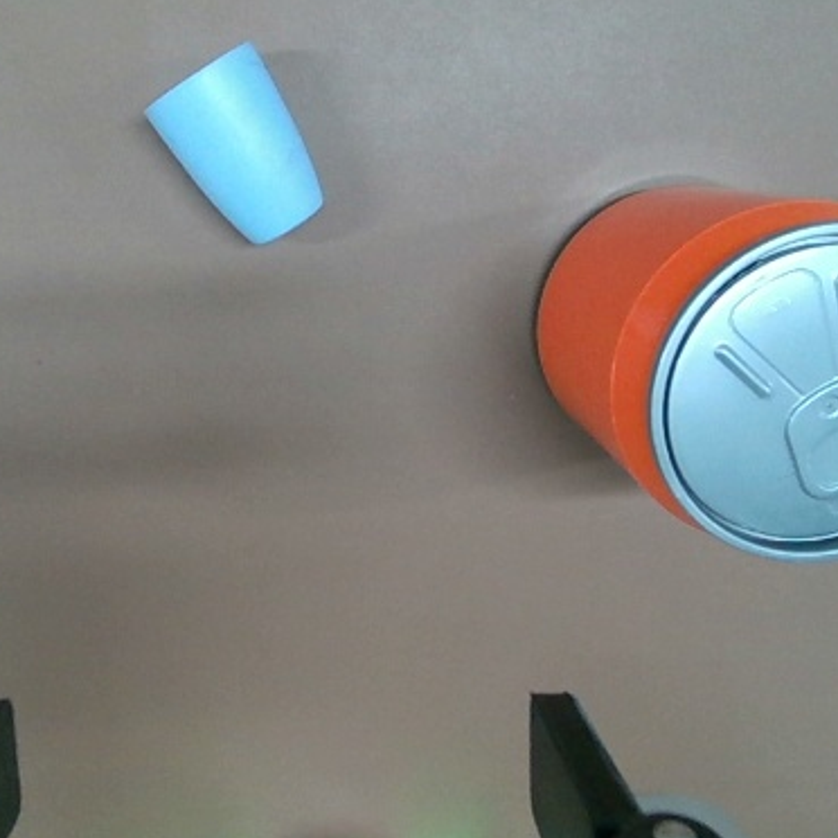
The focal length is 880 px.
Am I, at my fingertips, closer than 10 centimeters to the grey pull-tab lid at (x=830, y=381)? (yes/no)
No
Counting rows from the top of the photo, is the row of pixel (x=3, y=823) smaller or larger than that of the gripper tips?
Larger
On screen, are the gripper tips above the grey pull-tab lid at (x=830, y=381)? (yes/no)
No
